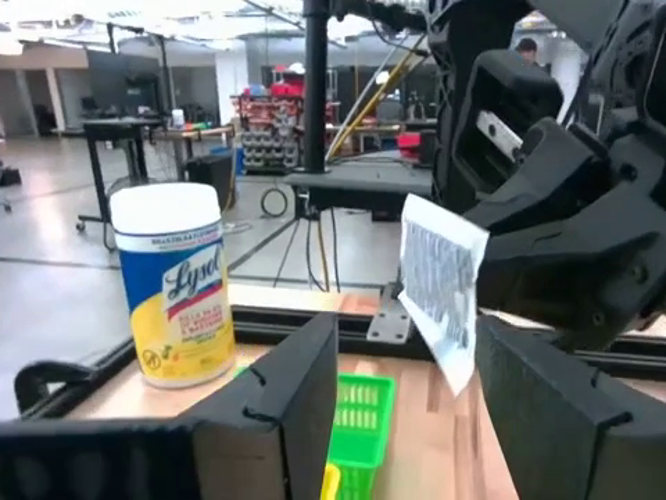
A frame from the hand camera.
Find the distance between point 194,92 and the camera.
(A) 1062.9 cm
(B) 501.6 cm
(B)
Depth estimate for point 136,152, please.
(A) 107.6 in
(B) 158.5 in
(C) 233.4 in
(B)
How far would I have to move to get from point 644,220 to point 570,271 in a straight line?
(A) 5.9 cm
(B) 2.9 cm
(B)
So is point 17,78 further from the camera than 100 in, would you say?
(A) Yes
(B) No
(A)
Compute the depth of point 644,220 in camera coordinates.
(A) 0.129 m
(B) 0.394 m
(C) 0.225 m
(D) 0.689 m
(A)
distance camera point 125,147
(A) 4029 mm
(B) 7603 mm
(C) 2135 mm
(A)
